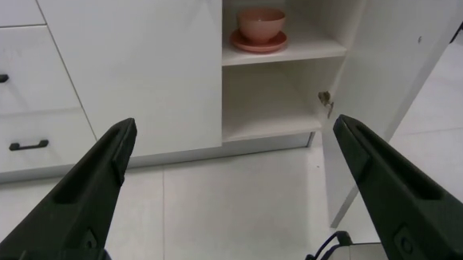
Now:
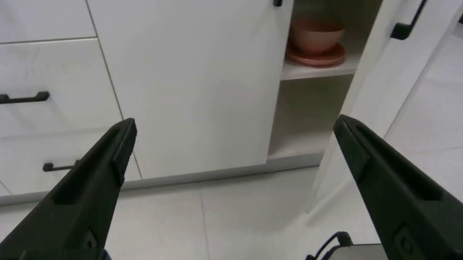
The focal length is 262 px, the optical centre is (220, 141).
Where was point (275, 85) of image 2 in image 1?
[218, 73]
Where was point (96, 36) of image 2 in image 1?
[45, 23]
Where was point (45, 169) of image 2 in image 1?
[11, 149]
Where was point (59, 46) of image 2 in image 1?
[12, 32]
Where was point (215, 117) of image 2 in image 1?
[166, 100]
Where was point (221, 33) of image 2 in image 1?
[159, 21]
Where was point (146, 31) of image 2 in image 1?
[90, 19]
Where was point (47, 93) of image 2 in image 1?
[6, 76]
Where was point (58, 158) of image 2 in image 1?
[24, 138]
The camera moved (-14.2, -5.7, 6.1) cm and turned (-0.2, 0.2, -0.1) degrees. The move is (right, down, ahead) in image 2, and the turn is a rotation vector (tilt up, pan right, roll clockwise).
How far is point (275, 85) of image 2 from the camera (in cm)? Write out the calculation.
Same point in image 1: (218, 73)
Lens distortion: small
With the camera's turn undone = (218, 73) rotated by (0.2, -0.2, 0.1) degrees = (217, 72)
Parallax in x = 217 - 275 = -58 px
Pixels from centre = 217 - 220 = -3 px
Depth = (focal length * move right - pixels from centre * move ahead) / parallax = (262 * (-14.2) - (-3) * 6.1) / (-58) = (-3720.4 - (-18.3)) / (-58) = -3702.1 / (-58) = 63.8 cm
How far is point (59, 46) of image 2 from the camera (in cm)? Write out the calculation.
Same point in image 1: (12, 32)
Lens distortion: small
With the camera's turn undone = (12, 32) rotated by (0.2, -0.2, 0.1) degrees = (10, 30)
Parallax in x = 10 - 59 = -49 px
Pixels from centre = 10 - 220 = -210 px
Depth = (focal length * move right - pixels from centre * move ahead) / parallax = (262 * (-14.2) - (-210) * 6.1) / (-49) = (-3720.4 - (-1281)) / (-49) = -2439.4 / (-49) = 49.8 cm
